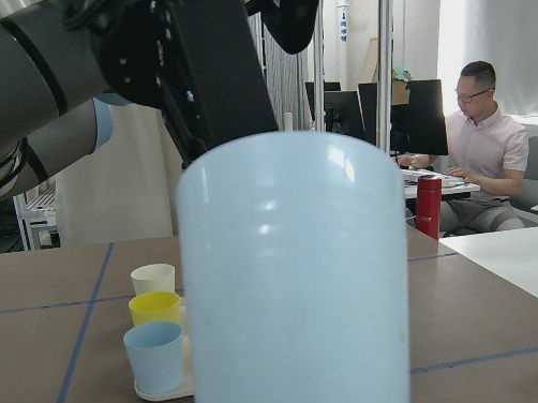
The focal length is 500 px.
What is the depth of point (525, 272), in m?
1.26
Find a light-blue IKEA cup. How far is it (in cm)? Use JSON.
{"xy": [290, 217], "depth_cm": 15.2}
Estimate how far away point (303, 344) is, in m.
0.14
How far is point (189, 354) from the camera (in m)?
0.76
